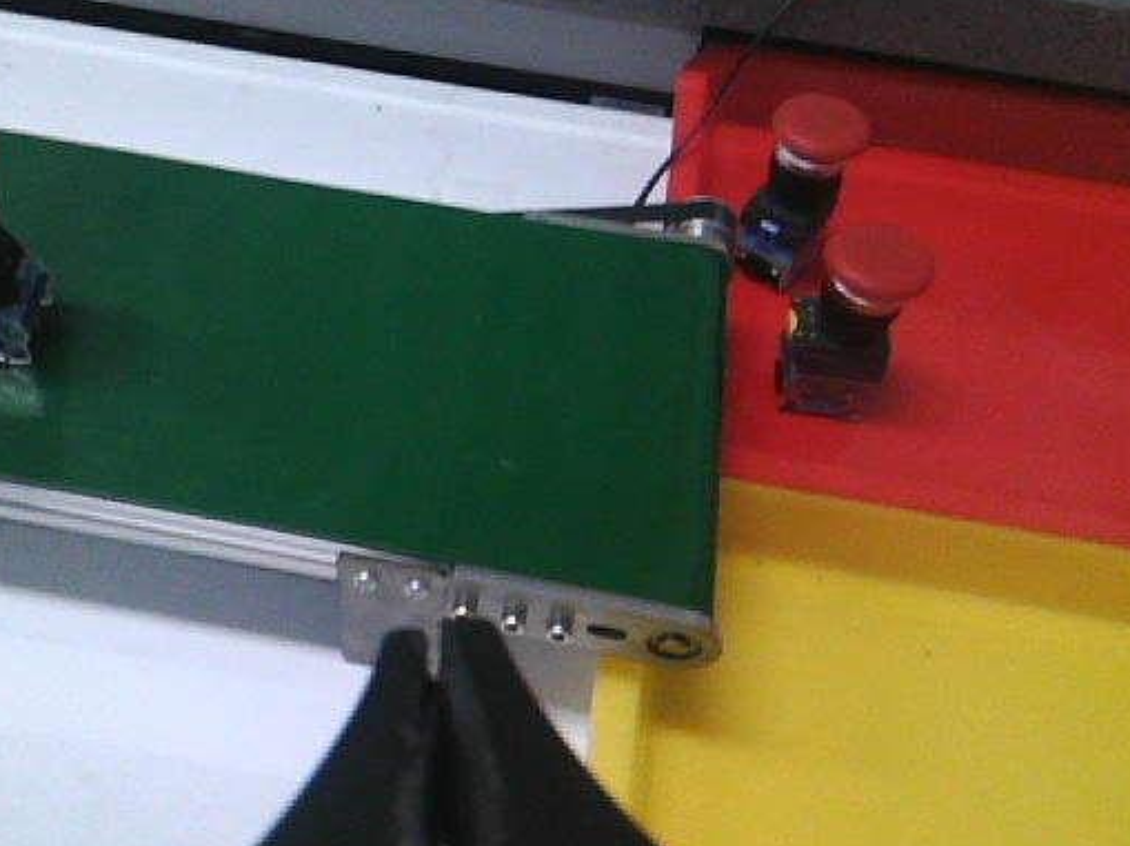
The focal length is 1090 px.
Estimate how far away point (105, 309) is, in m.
0.373
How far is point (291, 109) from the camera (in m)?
0.548
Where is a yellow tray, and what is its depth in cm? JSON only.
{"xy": [904, 773], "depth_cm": 35.6}
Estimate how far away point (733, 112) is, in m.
0.548
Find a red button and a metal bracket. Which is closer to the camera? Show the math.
Red button: at (824, 129), depth ≈ 43.3 cm
Metal bracket: at (389, 593), depth ≈ 33.1 cm
Comparison: 33.1 < 43.3
Answer: metal bracket
